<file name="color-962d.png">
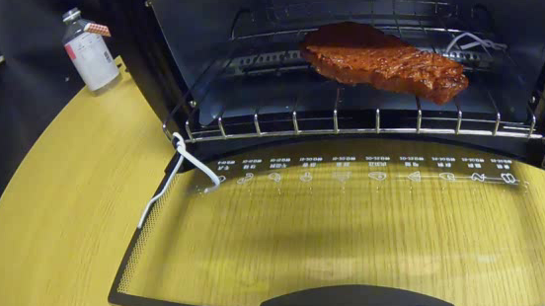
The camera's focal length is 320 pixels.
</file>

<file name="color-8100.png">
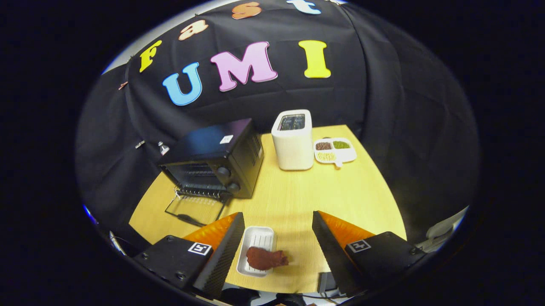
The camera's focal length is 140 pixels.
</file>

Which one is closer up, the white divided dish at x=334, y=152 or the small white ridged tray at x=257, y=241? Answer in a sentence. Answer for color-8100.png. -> I'd say the small white ridged tray.
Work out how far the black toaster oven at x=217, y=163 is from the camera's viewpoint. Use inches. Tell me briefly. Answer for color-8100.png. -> Roughly 12.2 inches from the viewpoint.
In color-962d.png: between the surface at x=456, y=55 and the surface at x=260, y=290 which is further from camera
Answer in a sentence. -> That would be the surface at x=456, y=55.
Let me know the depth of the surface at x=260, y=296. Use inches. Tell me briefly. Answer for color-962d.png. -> Maybe 6.5 inches.
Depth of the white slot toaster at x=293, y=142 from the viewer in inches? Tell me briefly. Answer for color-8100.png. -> Looks like 15.8 inches.
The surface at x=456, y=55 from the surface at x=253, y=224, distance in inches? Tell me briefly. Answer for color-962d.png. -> Estimated: 8.0 inches.
